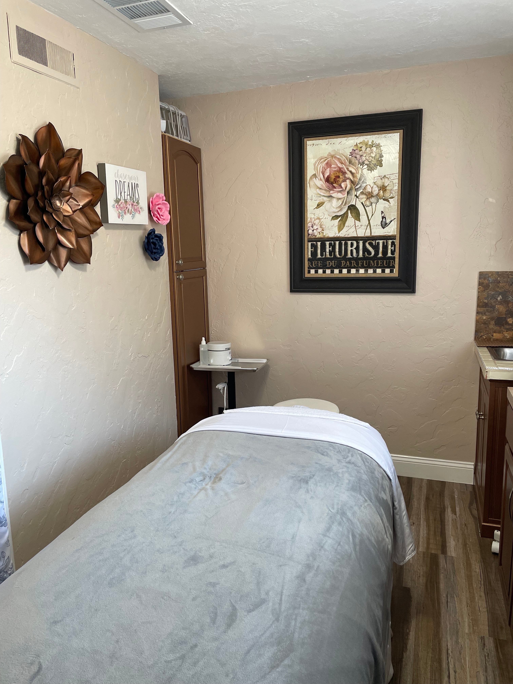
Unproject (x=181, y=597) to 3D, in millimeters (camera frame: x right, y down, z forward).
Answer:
(-178, 607, 1222)

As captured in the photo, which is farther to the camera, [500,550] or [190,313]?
[190,313]

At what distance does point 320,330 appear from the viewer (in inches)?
133

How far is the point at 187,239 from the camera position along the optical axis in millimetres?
3305

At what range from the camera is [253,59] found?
9.10ft

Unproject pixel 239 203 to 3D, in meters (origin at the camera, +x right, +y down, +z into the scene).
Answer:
(-0.11, -0.92, 3.43)

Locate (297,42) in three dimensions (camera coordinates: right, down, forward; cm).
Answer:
(20, -150, 257)

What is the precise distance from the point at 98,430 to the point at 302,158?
2042 millimetres

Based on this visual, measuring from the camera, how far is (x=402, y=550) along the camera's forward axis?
2.01m

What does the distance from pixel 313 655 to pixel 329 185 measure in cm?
270

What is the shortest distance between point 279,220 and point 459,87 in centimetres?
127

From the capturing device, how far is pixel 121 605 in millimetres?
1204

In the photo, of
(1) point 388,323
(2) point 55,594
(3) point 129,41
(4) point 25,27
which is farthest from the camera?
(1) point 388,323

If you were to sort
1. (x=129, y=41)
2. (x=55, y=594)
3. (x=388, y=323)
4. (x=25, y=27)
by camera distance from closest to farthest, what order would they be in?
(x=55, y=594) < (x=25, y=27) < (x=129, y=41) < (x=388, y=323)

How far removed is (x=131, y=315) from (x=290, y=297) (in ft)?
3.66

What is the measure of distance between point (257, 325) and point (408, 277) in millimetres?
1043

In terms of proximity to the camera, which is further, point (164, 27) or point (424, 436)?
point (424, 436)

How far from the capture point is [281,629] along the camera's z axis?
113 centimetres

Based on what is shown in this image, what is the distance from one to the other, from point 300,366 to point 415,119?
166cm

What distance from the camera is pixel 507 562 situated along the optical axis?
6.47 feet

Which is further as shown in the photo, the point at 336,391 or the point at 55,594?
the point at 336,391

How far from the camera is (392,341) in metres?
3.24

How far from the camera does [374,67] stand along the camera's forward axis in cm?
295
